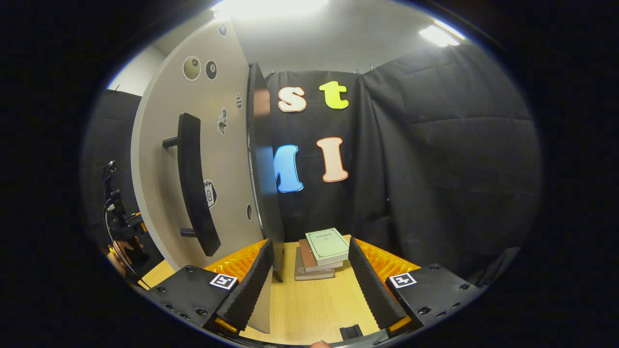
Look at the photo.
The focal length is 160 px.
Q: Camera distance of the point at (284, 181)? A rough figure will do. Say it as you would aloud.
A: eighty-two centimetres
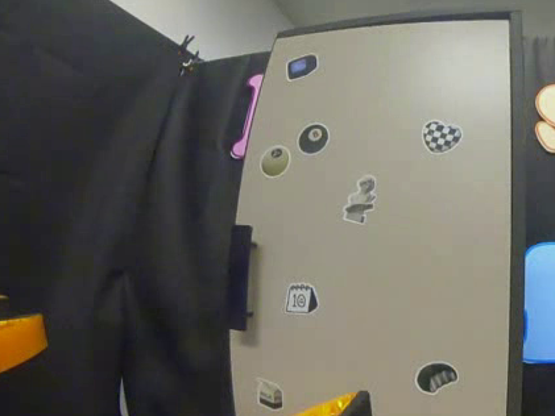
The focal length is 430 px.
Q: Camera distance of the point at (510, 25)? A rough figure will do. Say it as you would aloud.
A: forty-one centimetres
